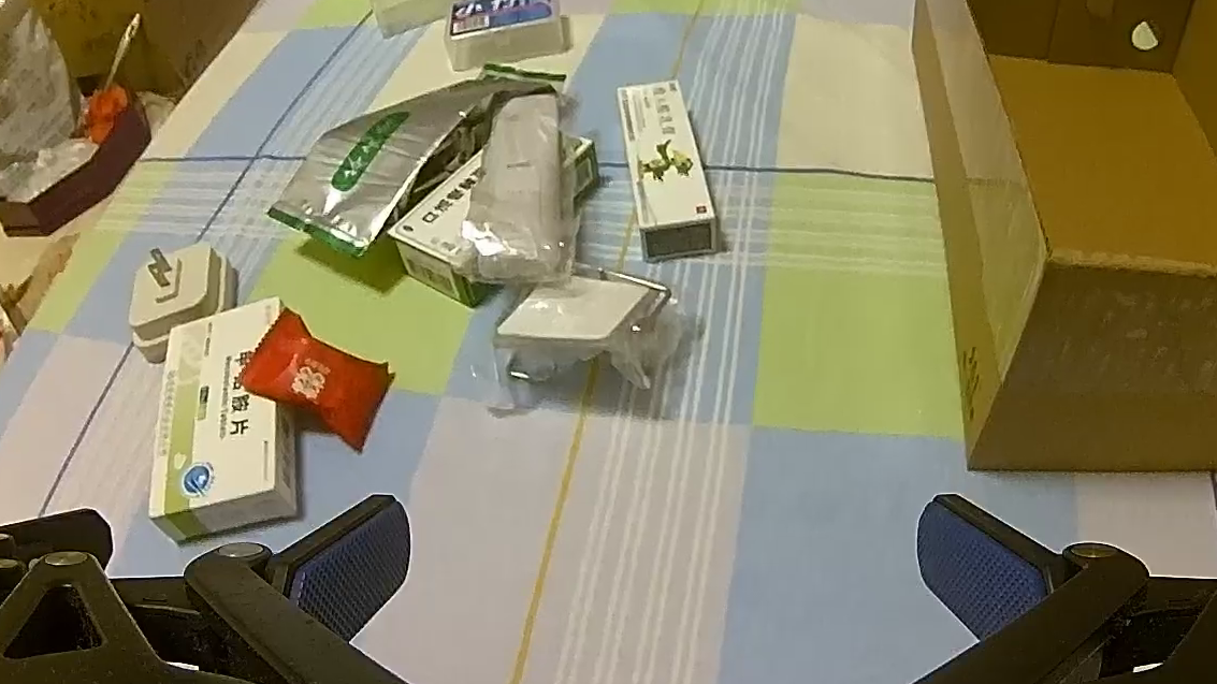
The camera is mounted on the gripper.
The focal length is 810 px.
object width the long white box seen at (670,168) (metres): 0.039
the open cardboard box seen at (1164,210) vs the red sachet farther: open cardboard box
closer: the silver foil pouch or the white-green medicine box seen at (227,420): white-green medicine box
